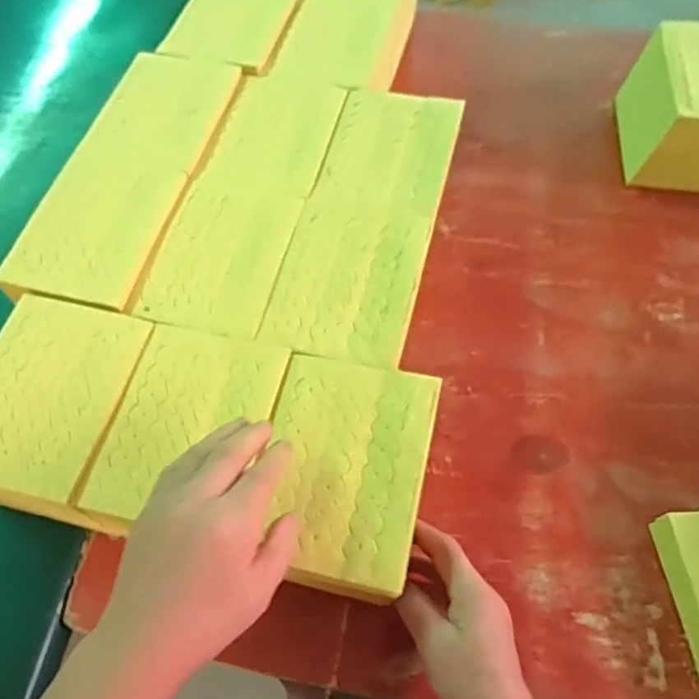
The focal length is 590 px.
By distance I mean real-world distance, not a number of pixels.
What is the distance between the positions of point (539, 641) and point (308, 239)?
374 millimetres

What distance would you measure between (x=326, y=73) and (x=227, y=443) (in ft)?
1.500

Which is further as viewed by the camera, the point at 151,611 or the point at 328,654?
the point at 328,654

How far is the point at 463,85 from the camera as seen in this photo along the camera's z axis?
2.764 feet

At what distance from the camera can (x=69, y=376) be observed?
43.2cm

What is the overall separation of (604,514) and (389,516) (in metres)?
0.228

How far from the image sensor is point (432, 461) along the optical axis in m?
0.536

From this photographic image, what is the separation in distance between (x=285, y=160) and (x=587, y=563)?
17.45 inches

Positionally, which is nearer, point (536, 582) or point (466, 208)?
point (536, 582)

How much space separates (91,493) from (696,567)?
0.455 meters

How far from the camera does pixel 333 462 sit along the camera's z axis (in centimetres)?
41.3

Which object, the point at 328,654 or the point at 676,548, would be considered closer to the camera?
the point at 328,654

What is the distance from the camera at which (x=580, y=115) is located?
0.808 meters

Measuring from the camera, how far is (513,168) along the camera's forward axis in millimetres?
748

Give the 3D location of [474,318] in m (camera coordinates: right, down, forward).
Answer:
(0.122, -0.028, 0.621)

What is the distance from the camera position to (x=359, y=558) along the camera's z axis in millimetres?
376

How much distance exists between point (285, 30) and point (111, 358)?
437mm

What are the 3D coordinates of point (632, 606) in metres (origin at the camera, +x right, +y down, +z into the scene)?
(0.222, 0.205, 0.474)

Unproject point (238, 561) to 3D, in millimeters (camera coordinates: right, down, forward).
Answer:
(-60, 113, 300)

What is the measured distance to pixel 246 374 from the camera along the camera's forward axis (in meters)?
0.447

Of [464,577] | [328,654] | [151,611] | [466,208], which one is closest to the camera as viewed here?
[151,611]

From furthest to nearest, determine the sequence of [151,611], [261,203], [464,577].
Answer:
[261,203] → [464,577] → [151,611]

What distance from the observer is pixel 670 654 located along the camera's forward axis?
1.495ft
